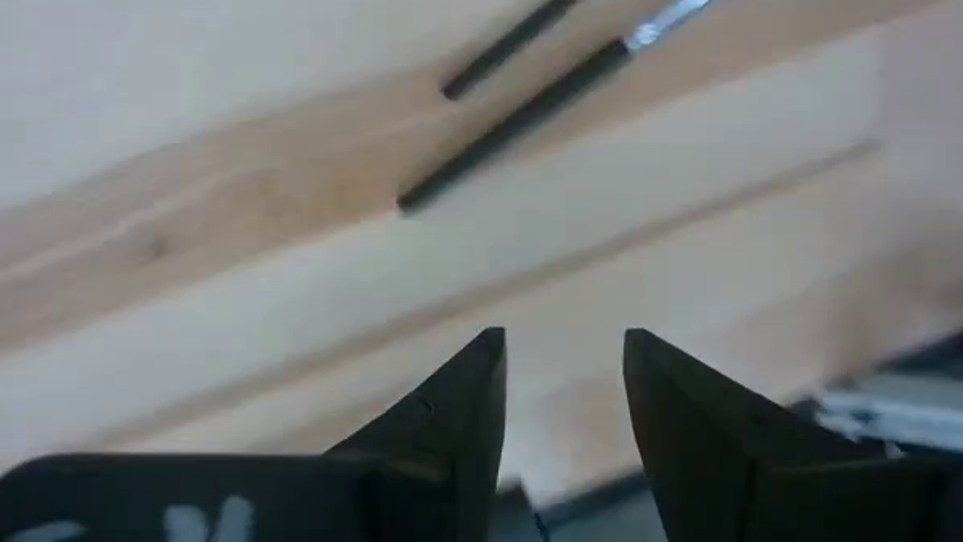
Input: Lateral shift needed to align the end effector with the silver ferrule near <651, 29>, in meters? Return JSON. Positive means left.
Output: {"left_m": -0.028}
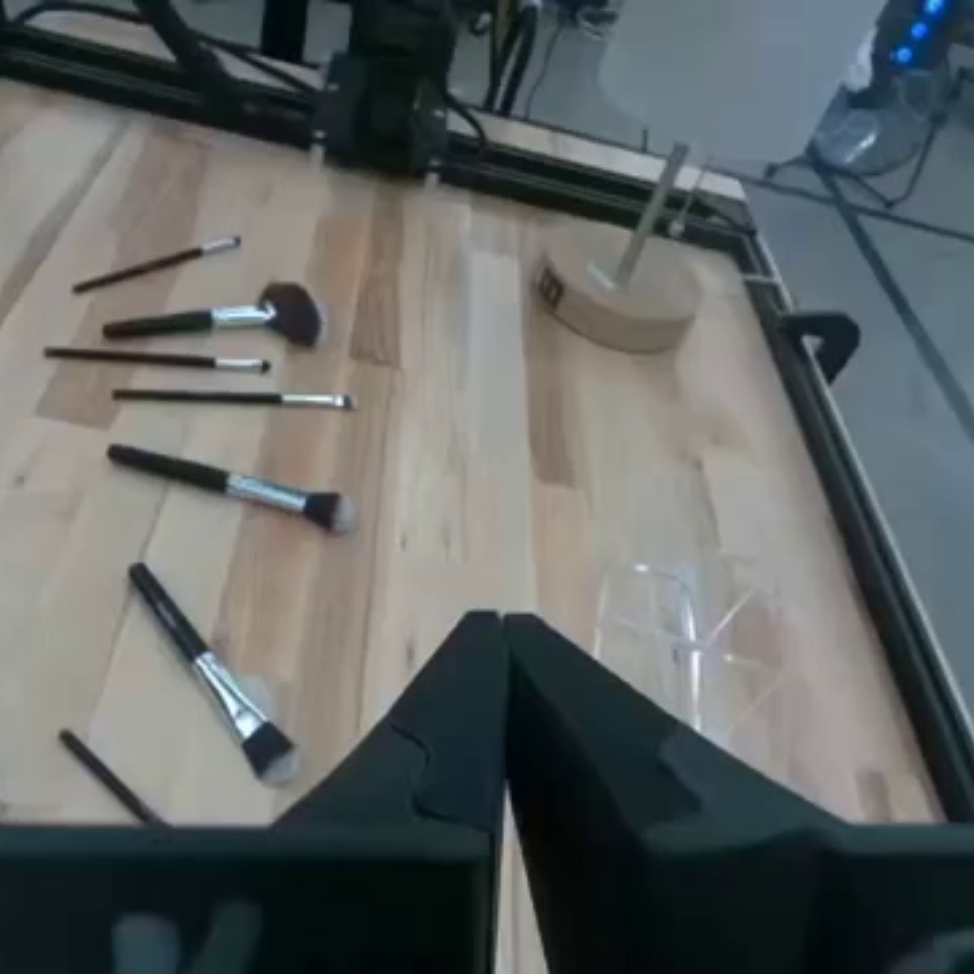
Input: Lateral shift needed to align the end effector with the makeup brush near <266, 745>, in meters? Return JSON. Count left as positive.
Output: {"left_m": 0.079}
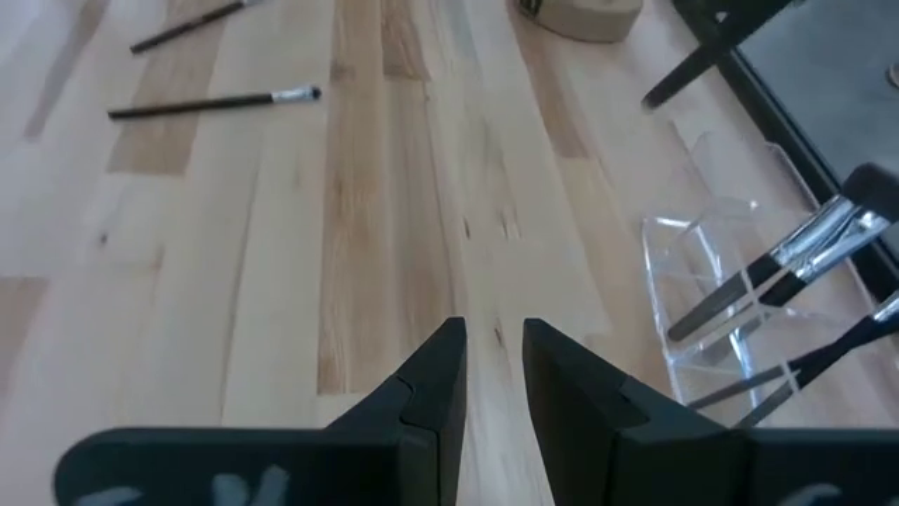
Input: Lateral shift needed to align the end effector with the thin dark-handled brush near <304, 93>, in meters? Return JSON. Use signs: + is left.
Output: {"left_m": 0.123}
